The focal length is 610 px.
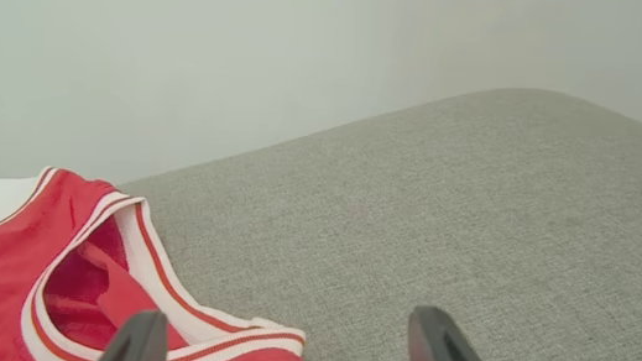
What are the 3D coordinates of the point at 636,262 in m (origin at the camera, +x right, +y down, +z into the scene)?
(0.137, 0.035, 0.265)

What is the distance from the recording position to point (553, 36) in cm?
67.6

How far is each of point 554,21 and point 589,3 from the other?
0.129 feet

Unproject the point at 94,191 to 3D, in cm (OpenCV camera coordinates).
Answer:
(-11.9, 0.6, 32.7)

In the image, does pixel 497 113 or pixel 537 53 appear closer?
pixel 497 113

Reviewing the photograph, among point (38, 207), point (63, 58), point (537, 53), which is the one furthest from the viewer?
point (537, 53)

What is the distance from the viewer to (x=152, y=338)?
9.5cm

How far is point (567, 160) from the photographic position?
1.192 ft

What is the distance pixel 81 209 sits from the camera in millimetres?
320

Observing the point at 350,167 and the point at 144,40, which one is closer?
the point at 350,167

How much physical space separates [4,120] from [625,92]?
646 mm

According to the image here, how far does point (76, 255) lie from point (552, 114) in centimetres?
32.8

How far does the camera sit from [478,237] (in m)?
0.294

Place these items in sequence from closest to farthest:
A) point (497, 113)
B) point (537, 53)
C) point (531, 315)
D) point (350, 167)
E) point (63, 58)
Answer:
point (531, 315) → point (350, 167) → point (497, 113) → point (63, 58) → point (537, 53)

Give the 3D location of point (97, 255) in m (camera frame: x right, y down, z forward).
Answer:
(-0.105, 0.035, 0.285)

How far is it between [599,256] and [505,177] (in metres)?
0.090

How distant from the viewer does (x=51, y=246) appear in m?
0.304

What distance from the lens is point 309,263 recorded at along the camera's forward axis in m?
0.291

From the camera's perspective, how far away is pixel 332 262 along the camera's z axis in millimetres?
290

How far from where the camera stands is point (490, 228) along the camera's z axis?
0.301m

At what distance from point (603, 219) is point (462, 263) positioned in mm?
77

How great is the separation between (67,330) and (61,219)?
0.089 m
